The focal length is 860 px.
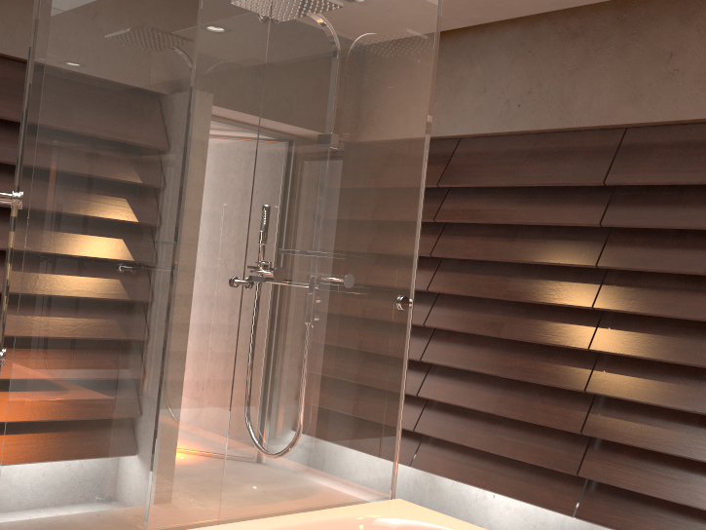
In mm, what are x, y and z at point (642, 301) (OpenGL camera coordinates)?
(1262, -159, -3842)

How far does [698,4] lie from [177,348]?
290cm

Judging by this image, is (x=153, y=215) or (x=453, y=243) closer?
(x=153, y=215)

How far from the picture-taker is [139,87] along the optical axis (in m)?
2.99

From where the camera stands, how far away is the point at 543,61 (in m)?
4.36

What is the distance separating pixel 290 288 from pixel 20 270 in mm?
866

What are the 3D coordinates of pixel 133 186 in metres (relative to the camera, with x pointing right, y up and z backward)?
(-0.77, 0.28, -3.00)

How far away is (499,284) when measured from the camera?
4391mm

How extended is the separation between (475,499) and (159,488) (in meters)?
2.77

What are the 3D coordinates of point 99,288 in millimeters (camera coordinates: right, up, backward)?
(-871, -82, -2934)

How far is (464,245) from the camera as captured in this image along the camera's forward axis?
15.0 ft

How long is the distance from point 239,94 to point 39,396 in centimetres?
129

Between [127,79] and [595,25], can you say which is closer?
[127,79]

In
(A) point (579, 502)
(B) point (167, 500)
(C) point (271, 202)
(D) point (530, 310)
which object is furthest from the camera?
(D) point (530, 310)

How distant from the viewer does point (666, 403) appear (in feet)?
12.2

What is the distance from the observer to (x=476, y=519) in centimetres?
455

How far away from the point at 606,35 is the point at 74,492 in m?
3.09

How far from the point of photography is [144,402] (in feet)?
10.1

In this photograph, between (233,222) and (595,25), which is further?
(595,25)

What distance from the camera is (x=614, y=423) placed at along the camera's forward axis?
3897mm

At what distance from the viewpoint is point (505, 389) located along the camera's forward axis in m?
4.35

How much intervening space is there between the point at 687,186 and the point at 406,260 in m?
1.73

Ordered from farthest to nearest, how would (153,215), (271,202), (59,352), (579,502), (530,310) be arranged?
(530,310), (579,502), (153,215), (59,352), (271,202)
